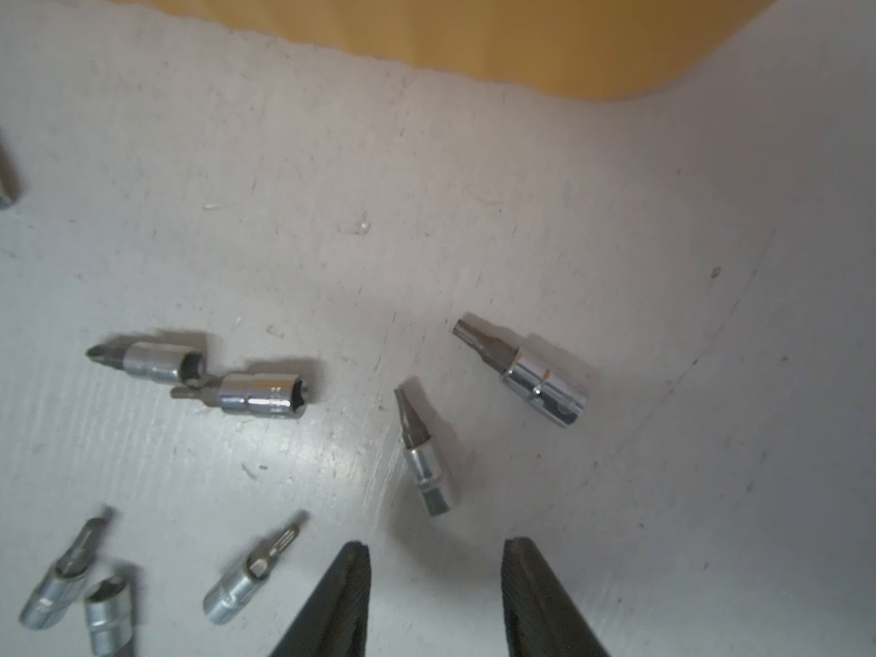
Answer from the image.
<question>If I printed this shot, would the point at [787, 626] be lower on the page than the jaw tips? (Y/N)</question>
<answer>Y</answer>
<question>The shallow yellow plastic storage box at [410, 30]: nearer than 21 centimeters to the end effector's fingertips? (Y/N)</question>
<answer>Y</answer>
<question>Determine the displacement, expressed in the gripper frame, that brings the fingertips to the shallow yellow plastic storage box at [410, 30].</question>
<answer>0.3 centimeters to the left, then 10.9 centimeters up, then 4.4 centimeters forward</answer>
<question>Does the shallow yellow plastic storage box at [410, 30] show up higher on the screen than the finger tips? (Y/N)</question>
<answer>Y</answer>
